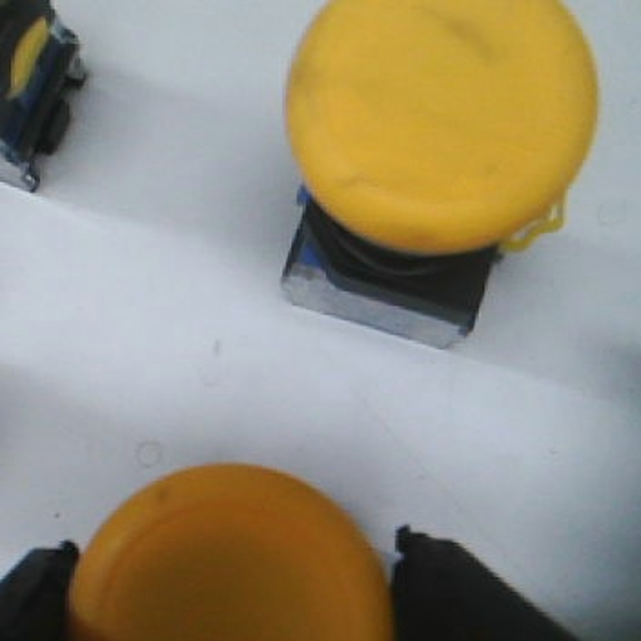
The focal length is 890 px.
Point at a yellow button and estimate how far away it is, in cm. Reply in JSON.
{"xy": [230, 601], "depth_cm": 10.4}
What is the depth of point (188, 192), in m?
0.19
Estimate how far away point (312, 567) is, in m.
0.10
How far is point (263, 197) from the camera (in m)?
0.19
